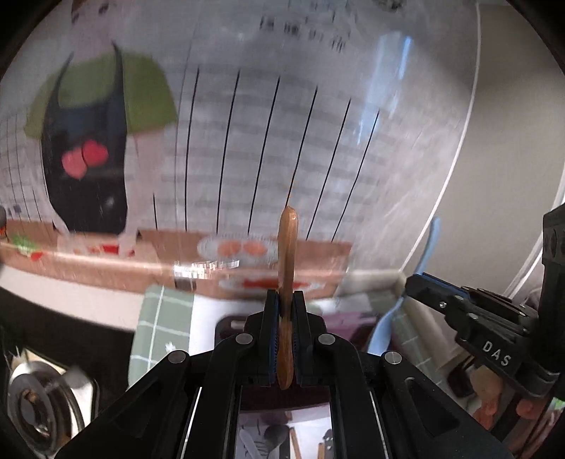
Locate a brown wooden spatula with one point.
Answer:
(288, 247)

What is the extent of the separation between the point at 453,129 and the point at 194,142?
0.371m

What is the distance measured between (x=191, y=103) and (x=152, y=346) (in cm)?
28.3

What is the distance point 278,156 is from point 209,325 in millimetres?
239

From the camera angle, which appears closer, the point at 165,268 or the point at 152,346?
the point at 152,346

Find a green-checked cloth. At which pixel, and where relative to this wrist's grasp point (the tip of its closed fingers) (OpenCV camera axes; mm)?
(159, 325), offset (-165, 81, 108)

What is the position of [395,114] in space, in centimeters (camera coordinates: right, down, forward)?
(14.0, -15.6, 21.3)

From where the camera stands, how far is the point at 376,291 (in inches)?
15.02

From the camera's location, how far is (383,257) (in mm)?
362

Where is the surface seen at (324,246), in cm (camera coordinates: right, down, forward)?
(6.0, 1.2, 31.6)

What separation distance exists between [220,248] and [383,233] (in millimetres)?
251

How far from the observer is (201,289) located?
0.302 metres

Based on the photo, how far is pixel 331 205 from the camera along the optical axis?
278 mm

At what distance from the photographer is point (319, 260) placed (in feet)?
1.076

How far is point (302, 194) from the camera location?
0.260 meters

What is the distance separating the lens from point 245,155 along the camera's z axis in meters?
0.219

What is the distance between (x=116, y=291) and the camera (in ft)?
0.890

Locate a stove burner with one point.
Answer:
(39, 399)

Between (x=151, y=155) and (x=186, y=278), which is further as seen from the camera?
(x=186, y=278)

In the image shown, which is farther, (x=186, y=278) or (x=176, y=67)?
(x=186, y=278)
